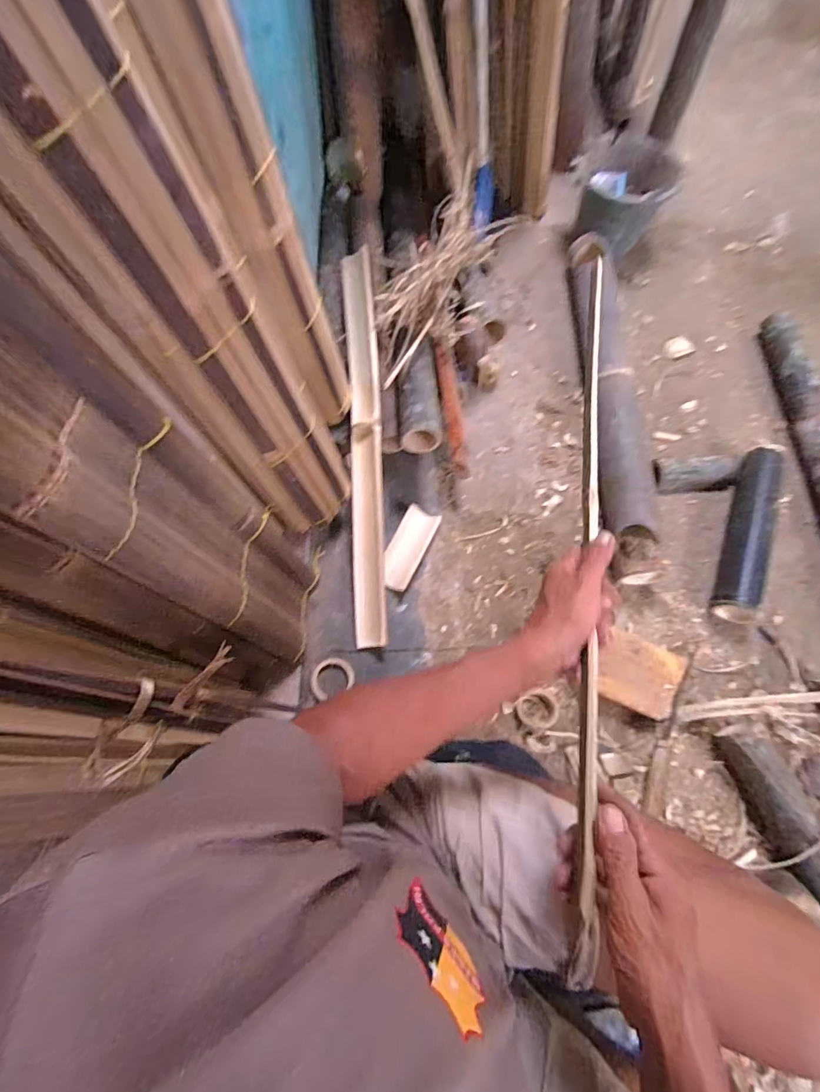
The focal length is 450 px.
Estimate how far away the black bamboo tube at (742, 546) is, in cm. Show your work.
Edge pixels: (766, 447), (732, 621)
Real size ≈ 33.8 cm
Apparent size = sqrt((766 - 732)^2 + (621 - 447)^2) = 177 px
Depth = focal length * real size / apparent size = 450 * 33.8 / 177 = 85.9 cm
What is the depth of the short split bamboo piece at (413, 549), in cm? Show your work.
Edge pixels: (426, 512), (387, 589)
Real size ≈ 15.9 cm
Apparent size = sqrt((426 - 387)^2 + (589 - 512)^2) = 86 px
Depth = focal length * real size / apparent size = 450 * 15.9 / 86 = 83.2 cm
